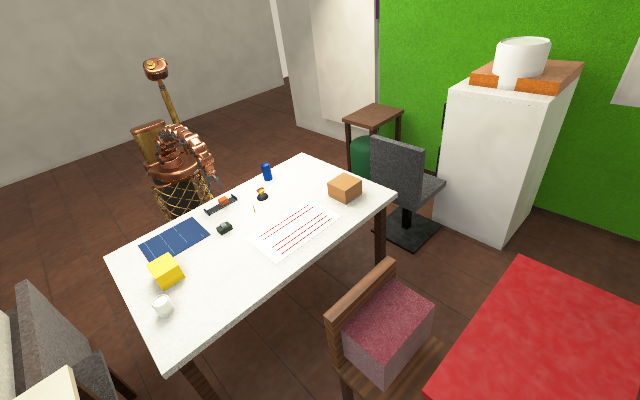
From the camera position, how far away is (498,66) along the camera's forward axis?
6.403 ft

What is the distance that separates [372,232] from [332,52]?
220.0cm

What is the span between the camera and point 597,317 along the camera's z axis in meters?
1.220

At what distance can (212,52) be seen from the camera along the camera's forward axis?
5.640 m

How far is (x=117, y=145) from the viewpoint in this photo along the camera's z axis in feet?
16.842

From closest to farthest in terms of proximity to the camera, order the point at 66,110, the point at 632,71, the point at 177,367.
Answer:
the point at 177,367 < the point at 632,71 < the point at 66,110

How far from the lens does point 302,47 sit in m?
4.008

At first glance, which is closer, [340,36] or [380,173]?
[380,173]

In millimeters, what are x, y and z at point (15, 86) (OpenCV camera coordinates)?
(-4029, -1502, 4091)

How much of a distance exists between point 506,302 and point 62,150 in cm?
588.7

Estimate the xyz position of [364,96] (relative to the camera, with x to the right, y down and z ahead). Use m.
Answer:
(0.513, -1.194, 3.567)

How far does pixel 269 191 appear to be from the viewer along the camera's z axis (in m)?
2.178

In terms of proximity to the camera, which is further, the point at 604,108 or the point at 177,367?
the point at 604,108

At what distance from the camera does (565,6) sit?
1.987m

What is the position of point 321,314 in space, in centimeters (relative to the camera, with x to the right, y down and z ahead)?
(1.0, 80.0, 216.0)

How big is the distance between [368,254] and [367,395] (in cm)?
131.8

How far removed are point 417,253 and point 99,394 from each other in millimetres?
2163

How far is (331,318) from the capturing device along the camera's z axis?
3.947ft

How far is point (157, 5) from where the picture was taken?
482.1 cm

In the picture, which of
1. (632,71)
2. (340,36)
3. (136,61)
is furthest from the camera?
(136,61)

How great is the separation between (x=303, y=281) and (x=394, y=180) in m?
1.040

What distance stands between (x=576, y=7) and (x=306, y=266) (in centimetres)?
232.6

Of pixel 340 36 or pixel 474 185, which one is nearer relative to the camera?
pixel 474 185
